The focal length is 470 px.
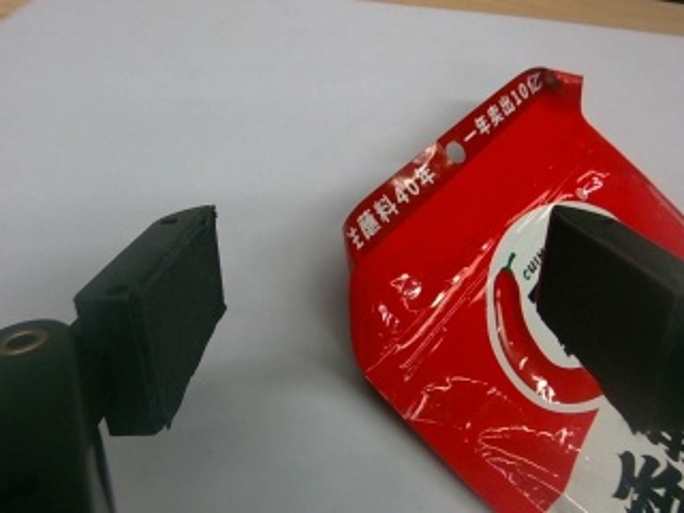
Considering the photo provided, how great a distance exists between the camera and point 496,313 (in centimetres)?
15.1

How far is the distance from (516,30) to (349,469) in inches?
9.69

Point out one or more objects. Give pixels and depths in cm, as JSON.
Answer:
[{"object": "red packet", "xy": [496, 311], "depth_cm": 15.1}]

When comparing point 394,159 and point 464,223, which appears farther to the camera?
point 394,159

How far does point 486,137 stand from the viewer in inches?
6.71

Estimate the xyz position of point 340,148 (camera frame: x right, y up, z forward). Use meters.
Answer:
(0.000, 0.041, 0.178)

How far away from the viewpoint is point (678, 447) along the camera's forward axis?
0.469ft

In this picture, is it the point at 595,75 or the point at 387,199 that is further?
the point at 595,75

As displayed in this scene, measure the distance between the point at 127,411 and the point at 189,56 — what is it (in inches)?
5.95

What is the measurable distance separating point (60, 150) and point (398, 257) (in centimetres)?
11.0

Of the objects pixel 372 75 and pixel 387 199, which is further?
pixel 372 75

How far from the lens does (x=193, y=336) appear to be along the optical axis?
86 mm

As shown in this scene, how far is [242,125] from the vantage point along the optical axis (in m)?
0.171

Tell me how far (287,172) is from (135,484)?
4.15 inches

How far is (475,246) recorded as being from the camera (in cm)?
15.6

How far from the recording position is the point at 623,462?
0.138 m

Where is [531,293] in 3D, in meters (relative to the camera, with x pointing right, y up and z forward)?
(0.066, -0.013, 0.160)

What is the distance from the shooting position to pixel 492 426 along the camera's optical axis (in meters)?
0.134
